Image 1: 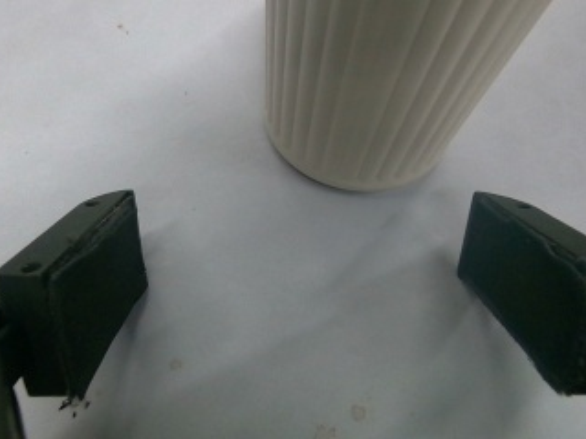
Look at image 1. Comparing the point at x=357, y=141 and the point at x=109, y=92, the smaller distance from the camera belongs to the point at x=357, y=141.
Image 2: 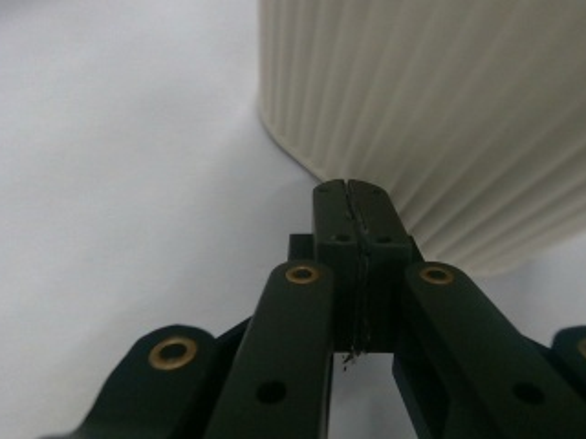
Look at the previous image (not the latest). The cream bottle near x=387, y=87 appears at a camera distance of 8 cm.
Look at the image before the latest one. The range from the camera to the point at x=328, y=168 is 11 cm.
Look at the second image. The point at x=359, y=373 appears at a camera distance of 10 cm.
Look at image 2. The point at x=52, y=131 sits 12 cm from the camera.
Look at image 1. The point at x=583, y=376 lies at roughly 6 cm from the camera.
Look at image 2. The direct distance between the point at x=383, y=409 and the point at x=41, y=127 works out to 12 cm.
